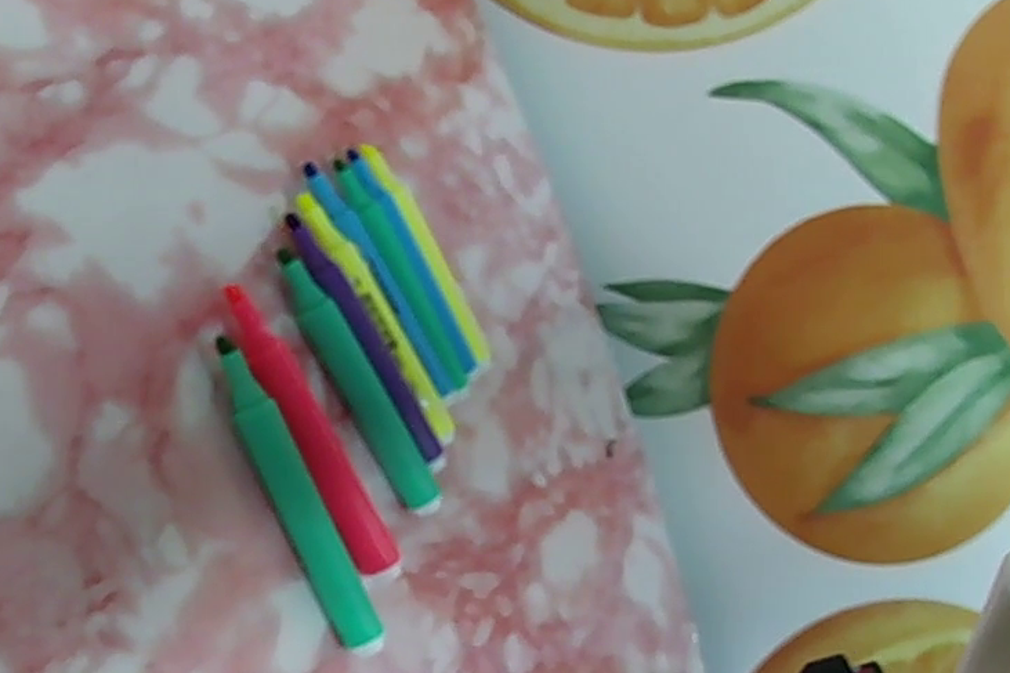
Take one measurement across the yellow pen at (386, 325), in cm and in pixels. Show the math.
Physical span ≈ 12.0 cm
Endpoints: (305, 194), (454, 436)
Span in pixels = √((454 − 305)² + (436 − 194)²) = 284 px
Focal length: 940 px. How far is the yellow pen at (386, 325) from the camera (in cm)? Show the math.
Depth = focal length × physical span ÷ span in pixels = 940 × 12.0 ÷ 284 = 39.7 cm
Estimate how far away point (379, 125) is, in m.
0.449
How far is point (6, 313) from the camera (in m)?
0.248
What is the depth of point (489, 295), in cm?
50.4
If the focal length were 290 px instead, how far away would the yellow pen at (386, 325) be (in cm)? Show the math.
Depth = focal length × physical span ÷ span in pixels = 290 × 12.0 ÷ 284 = 12.3 cm
